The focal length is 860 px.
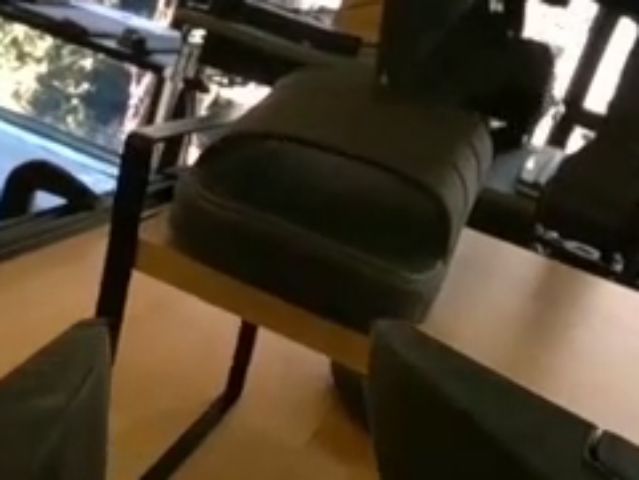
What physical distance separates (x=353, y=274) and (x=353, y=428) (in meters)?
0.246

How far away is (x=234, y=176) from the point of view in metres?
0.293

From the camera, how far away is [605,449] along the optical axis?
78 mm

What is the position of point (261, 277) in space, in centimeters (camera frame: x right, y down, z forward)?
(-2.1, 1.3, 29.5)

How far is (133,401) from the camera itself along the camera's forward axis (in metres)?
0.449

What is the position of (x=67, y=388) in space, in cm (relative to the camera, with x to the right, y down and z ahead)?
(-2.4, 1.4, 7.9)

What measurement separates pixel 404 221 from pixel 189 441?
203mm

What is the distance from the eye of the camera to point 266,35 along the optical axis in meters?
1.360

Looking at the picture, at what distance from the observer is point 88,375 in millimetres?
84

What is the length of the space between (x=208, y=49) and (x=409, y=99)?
41.23 inches

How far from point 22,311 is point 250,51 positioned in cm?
91.9

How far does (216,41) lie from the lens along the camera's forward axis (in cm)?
134.5

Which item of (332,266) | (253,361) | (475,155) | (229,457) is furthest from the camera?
(253,361)

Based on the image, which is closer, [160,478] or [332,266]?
[332,266]

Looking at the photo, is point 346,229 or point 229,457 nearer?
point 346,229

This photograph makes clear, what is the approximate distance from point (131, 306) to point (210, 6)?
3.045 ft

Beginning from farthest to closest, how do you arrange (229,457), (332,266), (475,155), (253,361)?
1. (253,361)
2. (229,457)
3. (475,155)
4. (332,266)

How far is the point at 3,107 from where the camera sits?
3477 millimetres

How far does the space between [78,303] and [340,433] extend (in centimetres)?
17.8

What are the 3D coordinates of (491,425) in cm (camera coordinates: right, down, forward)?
(1.5, 1.7, 8.1)

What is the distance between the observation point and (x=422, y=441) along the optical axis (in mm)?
93

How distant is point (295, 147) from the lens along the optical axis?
0.984ft

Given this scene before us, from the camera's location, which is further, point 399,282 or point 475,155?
point 475,155
